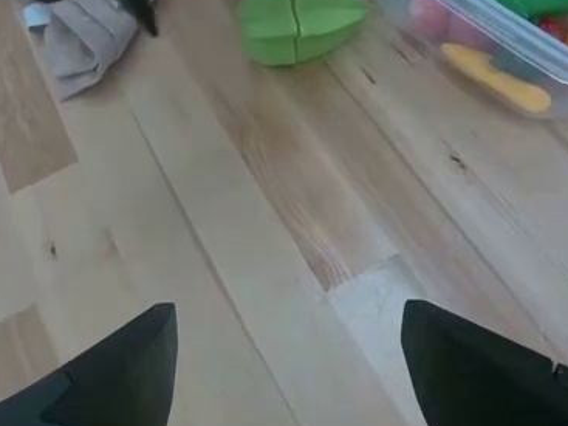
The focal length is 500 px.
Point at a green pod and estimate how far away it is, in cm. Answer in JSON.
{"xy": [299, 20], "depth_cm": 28.9}
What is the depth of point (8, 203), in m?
0.304
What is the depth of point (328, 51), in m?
0.320
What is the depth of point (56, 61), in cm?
33.2
